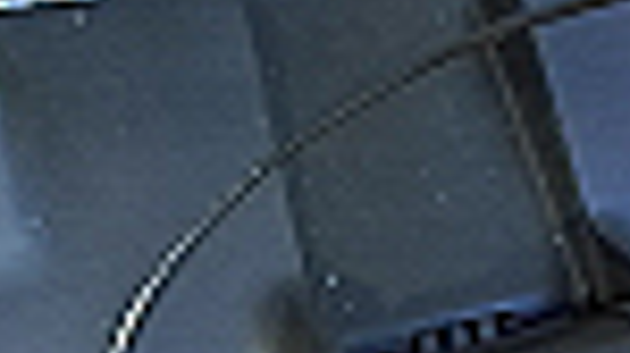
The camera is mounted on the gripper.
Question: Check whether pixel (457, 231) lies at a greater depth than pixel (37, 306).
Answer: yes

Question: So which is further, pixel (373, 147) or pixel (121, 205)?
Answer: pixel (373, 147)

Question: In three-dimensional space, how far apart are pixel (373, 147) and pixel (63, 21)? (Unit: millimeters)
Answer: 195

